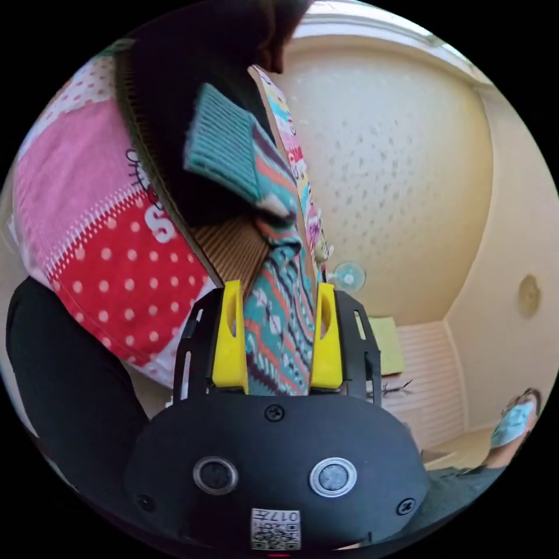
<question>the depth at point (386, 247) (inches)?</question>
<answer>Relative to the camera, point (386, 247) sits at a depth of 62.4in.</answer>
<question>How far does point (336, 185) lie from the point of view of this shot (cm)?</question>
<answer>Relative to the camera, point (336, 185) sits at a depth of 129.6cm.</answer>
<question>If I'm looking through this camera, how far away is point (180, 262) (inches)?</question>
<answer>In camera coordinates, point (180, 262) has a depth of 5.7in.</answer>
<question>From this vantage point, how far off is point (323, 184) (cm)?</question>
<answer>In camera coordinates, point (323, 184) has a depth of 132.1cm.</answer>
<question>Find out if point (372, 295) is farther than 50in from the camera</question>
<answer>yes</answer>
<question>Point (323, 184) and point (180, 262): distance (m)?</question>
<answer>The estimated distance from point (180, 262) to point (323, 184) is 1.561m.</answer>
